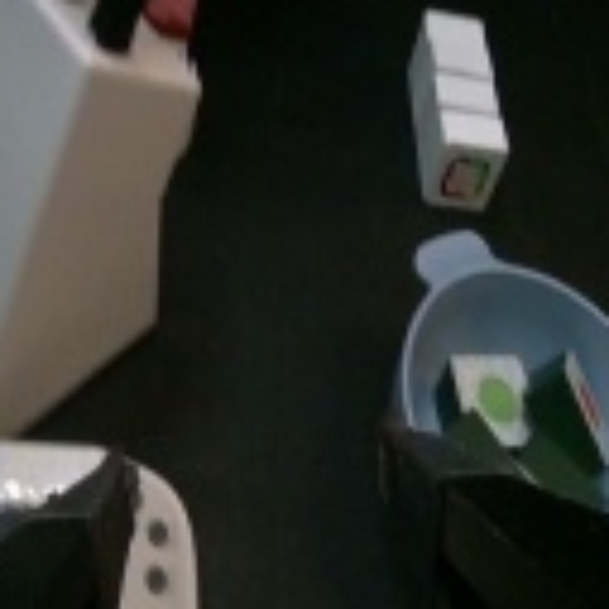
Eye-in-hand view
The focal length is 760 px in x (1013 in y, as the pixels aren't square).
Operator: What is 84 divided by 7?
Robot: It's 12
Operator: The spot at (529, 203) vs the point at (26, 160): is the first one farther from the camera? True or false?
Robot: True
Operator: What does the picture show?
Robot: A blurry view of a dark surface with a light blue bowl holding green-and-white tiles, a row of white tiles near it, and white objects on the left.
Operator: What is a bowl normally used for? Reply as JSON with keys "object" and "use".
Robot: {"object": "bowl", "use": "holding food or small items"}
